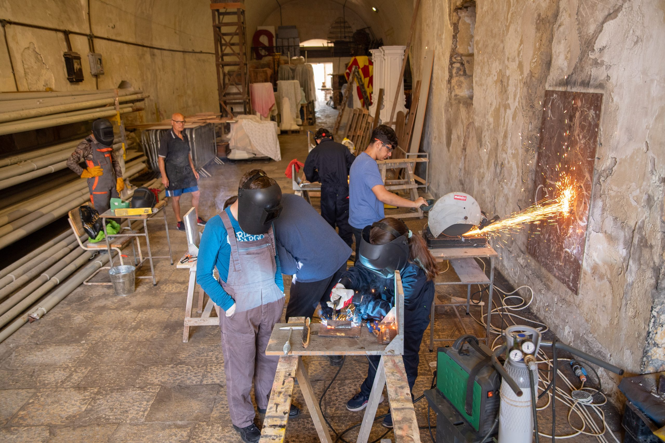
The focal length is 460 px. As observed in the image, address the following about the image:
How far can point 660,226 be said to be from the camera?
2740mm

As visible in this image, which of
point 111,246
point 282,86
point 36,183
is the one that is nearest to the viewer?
point 111,246

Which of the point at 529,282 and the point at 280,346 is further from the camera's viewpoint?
the point at 529,282

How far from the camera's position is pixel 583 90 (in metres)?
3.50

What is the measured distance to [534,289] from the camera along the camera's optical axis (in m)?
4.41

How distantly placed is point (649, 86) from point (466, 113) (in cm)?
379

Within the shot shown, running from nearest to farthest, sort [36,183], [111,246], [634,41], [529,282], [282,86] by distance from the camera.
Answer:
1. [634,41]
2. [529,282]
3. [111,246]
4. [36,183]
5. [282,86]

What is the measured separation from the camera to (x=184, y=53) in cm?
1459

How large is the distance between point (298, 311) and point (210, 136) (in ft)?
30.4

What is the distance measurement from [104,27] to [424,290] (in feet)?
31.3

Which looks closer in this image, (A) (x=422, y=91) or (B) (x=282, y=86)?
(A) (x=422, y=91)

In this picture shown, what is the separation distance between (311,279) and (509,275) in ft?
9.11

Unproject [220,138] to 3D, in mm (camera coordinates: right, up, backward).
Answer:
(-3085, 2288, -12570)

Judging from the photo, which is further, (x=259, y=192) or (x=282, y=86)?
(x=282, y=86)

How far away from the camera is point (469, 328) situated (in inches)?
166

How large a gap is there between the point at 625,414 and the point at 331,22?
83.7 feet

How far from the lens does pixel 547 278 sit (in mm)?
4129

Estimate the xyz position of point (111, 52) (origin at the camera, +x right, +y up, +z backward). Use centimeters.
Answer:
(-471, 360, -975)

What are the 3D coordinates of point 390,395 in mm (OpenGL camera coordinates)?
(281, -840, -2211)

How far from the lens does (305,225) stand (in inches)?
118

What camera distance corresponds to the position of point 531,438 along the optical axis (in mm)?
2258

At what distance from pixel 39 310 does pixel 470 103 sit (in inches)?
233

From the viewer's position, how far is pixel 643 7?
9.29 feet
